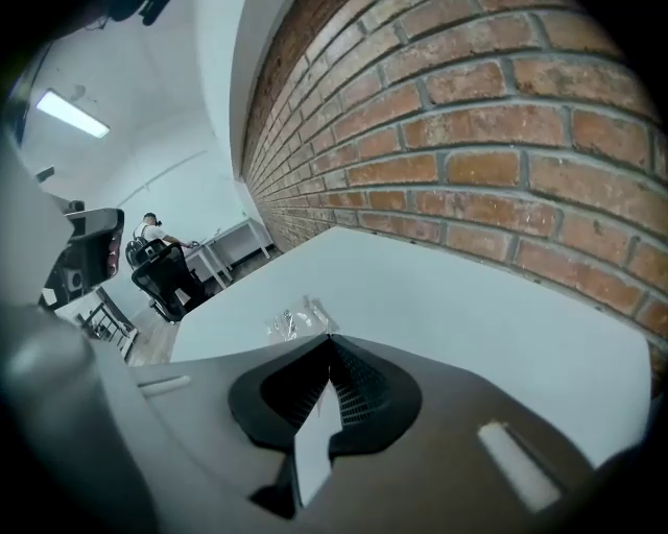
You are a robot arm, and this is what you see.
Looking at the point at (329, 284) and the point at (394, 339), what sits nearer the lens is the point at (394, 339).
Looking at the point at (461, 241) and the point at (315, 272), what sits nearer the lens is the point at (461, 241).
Looking at the point at (463, 300) and the point at (399, 147), what sits nearer the lens is the point at (463, 300).
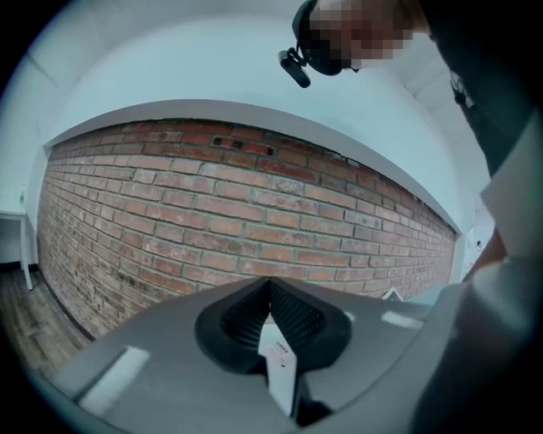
Looking at the point at (313, 297) and the point at (280, 248), what sits nearer the lens is the point at (313, 297).
Looking at the point at (311, 101) and the point at (326, 186), what sits nearer the lens is the point at (311, 101).
Looking at the point at (294, 132) and the point at (347, 197), what sits nearer the lens is the point at (294, 132).
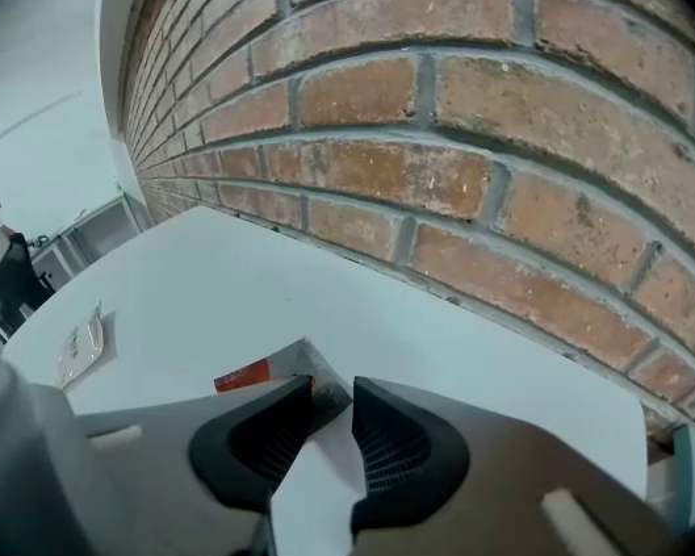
Looking at the point at (336, 258) and the red packet at pixel (245, 376), what sits nearer the lens is the red packet at pixel (245, 376).
Looking at the point at (358, 130) and the point at (325, 293), what sits nearer the lens is the point at (358, 130).
Looking at the point at (298, 385) and the point at (376, 317), what sits nearer the lens is the point at (298, 385).
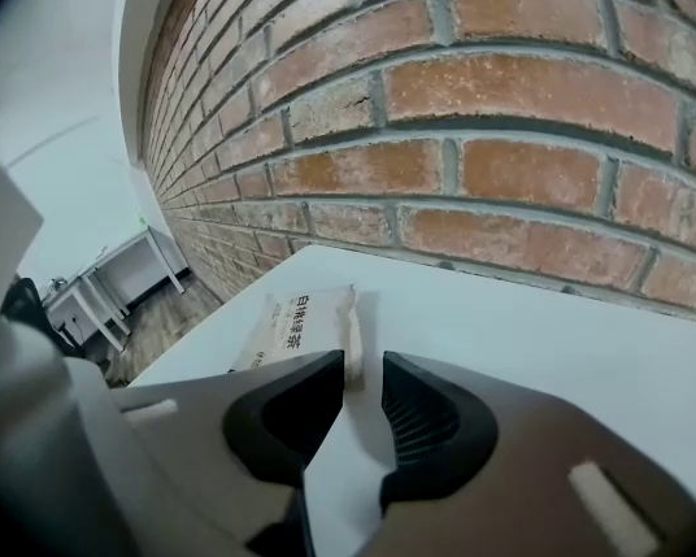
Looking at the point at (307, 148) and the point at (416, 331), what sits nearer the lens is the point at (416, 331).
Looking at the point at (405, 253) and the point at (362, 148), what sits nearer the lens is the point at (362, 148).
Looking at the point at (346, 223) and the point at (365, 126), what sits nearer the lens is the point at (365, 126).
